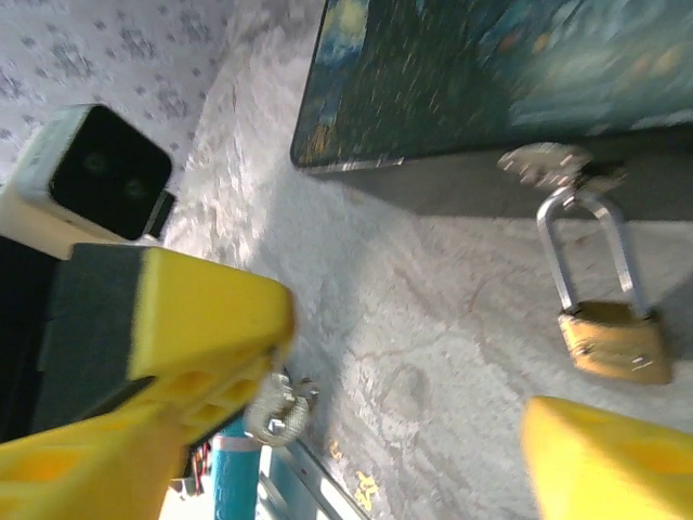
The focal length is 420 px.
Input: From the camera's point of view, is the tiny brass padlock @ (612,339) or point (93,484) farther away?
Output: My answer is the tiny brass padlock @ (612,339).
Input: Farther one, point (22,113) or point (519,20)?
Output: Point (22,113) is the farther one.
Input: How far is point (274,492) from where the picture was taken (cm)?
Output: 29.9 cm or so.
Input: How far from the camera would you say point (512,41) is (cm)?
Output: Its depth is about 11.5 cm.
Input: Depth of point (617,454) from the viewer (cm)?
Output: I'd say 6.6 cm.
